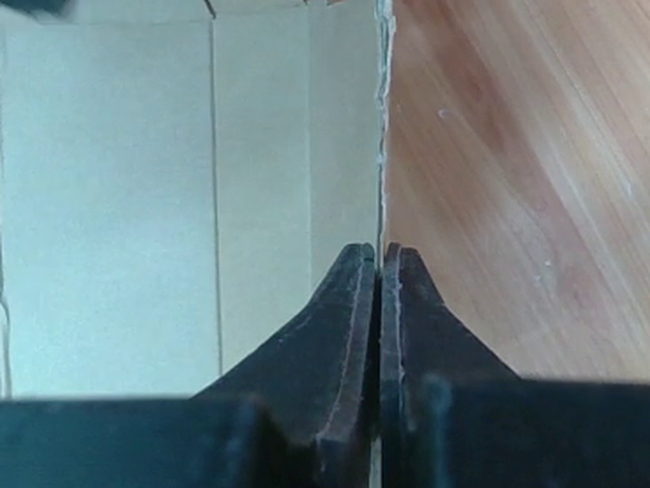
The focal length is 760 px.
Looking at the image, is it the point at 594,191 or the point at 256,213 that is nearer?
the point at 594,191

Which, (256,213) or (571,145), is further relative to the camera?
(256,213)

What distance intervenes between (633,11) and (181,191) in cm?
18.2

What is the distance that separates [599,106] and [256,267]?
144mm

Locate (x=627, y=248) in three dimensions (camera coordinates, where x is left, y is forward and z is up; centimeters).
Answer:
(-11.4, 27.9, -0.2)

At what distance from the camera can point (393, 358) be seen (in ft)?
0.294

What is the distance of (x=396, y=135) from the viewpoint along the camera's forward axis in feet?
0.926

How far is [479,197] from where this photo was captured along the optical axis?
28.3 cm

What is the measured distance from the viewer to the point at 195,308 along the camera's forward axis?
1.012ft

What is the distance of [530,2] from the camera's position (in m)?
0.264

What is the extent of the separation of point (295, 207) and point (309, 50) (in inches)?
2.36

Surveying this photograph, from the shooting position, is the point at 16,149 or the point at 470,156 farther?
the point at 16,149

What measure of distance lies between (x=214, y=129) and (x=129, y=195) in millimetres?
43

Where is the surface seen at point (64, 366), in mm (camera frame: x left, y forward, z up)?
(105, 321, -49)

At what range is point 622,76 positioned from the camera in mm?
265

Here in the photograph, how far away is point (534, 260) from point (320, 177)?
0.285ft

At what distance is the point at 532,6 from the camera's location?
0.264 m

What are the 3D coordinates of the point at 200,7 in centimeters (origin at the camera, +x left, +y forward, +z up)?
(4.6, 28.1, 8.9)

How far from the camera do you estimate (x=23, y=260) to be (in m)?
0.314

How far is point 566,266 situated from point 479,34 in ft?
0.305

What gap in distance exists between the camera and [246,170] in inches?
11.53
